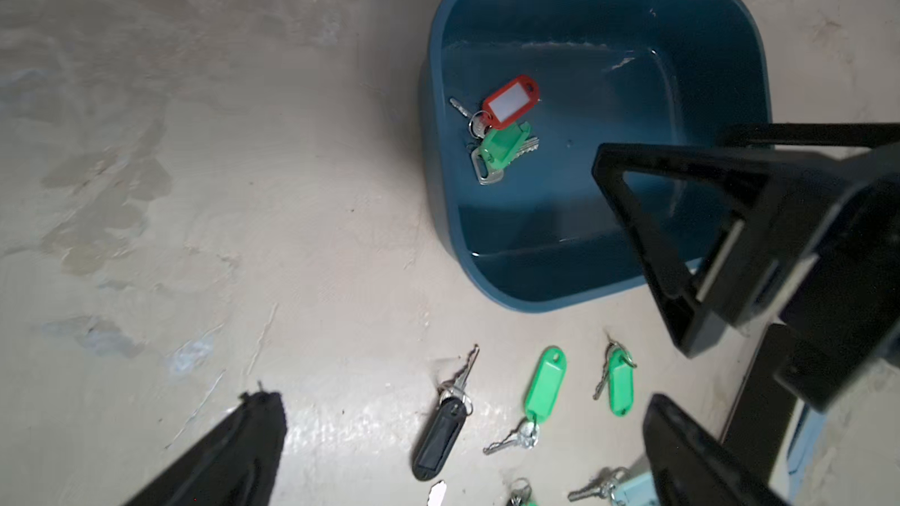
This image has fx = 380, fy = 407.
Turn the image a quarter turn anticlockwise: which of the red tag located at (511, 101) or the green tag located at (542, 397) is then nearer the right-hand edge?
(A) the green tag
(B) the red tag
(A)
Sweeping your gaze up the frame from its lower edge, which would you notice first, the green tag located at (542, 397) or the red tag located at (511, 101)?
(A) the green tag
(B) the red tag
(A)
